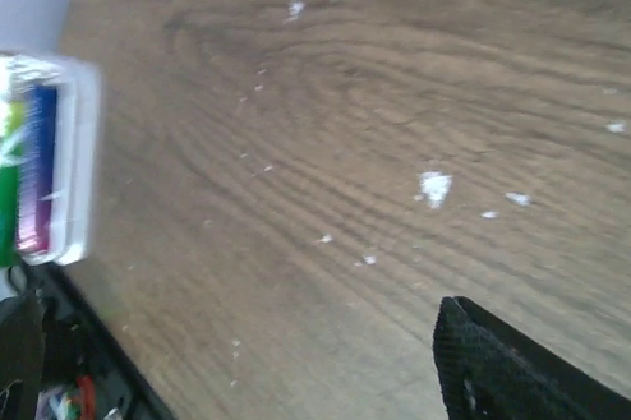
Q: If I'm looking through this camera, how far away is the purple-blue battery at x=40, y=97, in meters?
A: ~0.12 meters
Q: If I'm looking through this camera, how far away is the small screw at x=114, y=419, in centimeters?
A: ~43 centimeters
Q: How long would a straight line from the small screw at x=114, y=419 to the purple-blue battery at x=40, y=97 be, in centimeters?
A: ~40 centimeters
